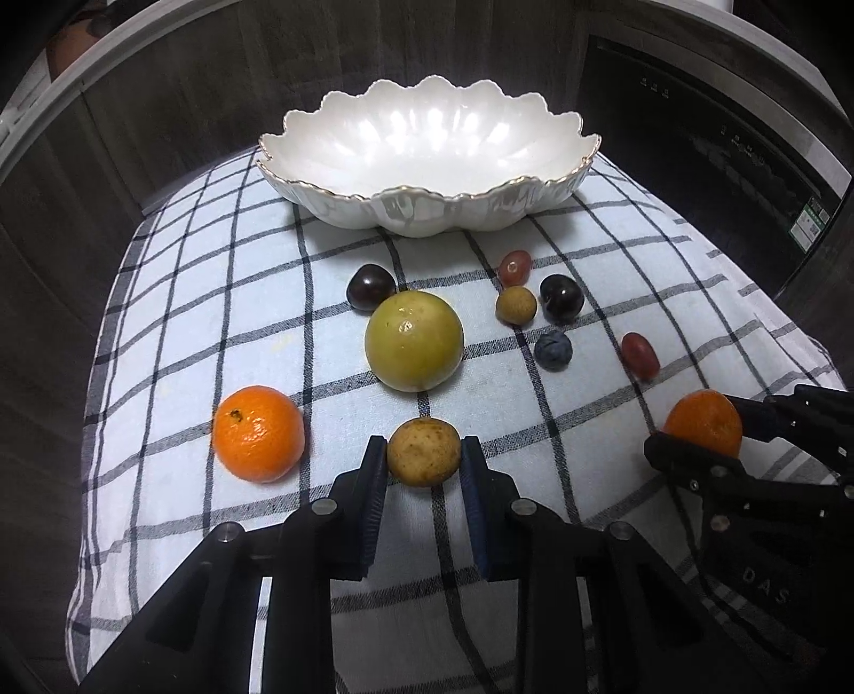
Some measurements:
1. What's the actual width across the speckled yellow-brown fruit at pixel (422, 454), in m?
0.025 meters
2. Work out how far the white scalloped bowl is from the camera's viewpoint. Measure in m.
0.282 meters
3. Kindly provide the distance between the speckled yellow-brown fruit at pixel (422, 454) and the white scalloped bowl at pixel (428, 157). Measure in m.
0.295 meters
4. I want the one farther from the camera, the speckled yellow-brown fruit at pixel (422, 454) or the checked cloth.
The checked cloth
